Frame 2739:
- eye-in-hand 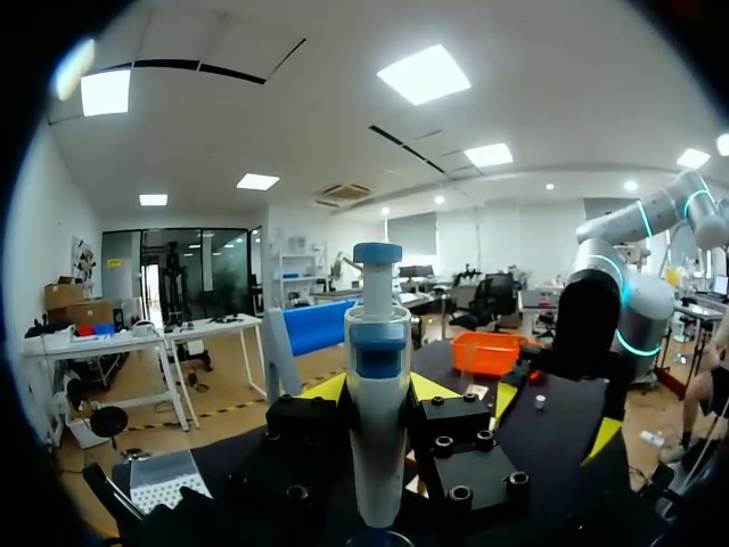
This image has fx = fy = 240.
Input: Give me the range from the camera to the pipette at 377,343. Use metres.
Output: 0.1 m
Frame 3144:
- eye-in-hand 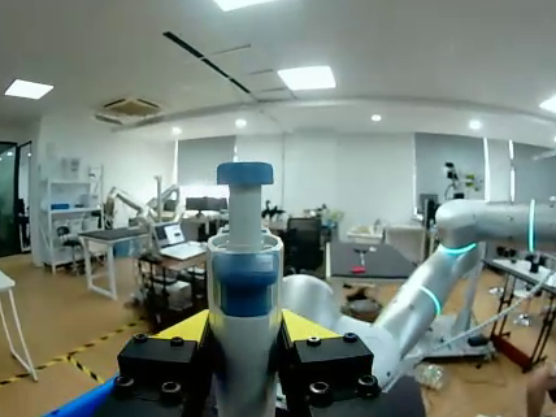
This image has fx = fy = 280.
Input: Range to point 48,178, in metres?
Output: 3.1 m
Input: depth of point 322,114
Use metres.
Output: 4.3 m
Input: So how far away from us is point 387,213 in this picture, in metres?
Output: 5.1 m
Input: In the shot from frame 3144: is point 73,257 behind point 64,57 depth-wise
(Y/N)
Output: Y
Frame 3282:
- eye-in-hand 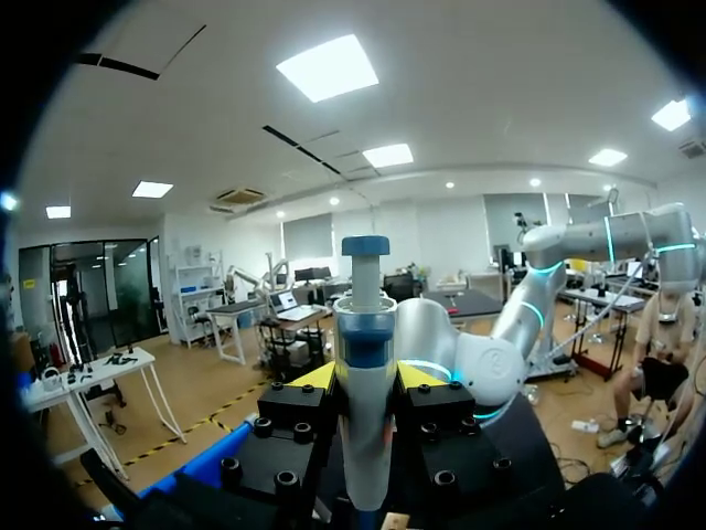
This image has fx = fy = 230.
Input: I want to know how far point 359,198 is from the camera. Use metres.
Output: 4.7 m
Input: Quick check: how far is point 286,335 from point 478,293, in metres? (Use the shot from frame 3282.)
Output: 2.5 m
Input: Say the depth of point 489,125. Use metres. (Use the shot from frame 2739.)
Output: 2.0 m
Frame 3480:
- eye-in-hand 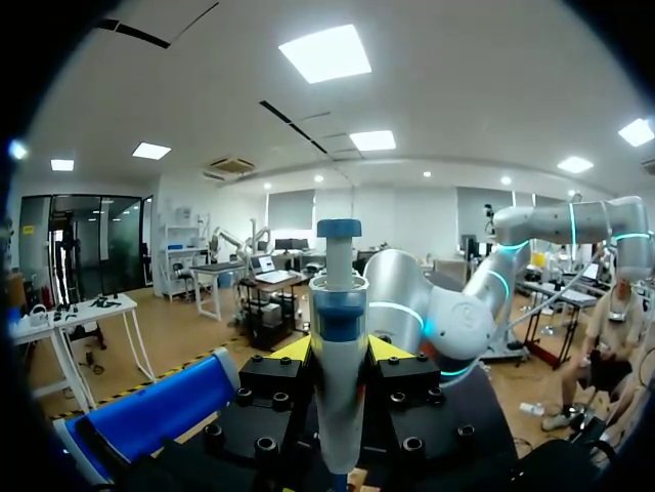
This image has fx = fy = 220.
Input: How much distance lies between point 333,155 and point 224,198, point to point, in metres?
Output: 3.2 m
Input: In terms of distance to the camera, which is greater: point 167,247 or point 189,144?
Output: point 167,247
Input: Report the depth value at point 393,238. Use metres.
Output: 5.1 m
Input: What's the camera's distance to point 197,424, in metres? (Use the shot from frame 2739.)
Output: 1.2 m
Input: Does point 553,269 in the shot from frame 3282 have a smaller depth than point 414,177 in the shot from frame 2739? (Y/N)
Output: Y
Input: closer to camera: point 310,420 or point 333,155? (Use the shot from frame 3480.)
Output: point 310,420
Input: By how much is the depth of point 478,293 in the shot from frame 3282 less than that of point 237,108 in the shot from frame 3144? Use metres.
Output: 1.6 m
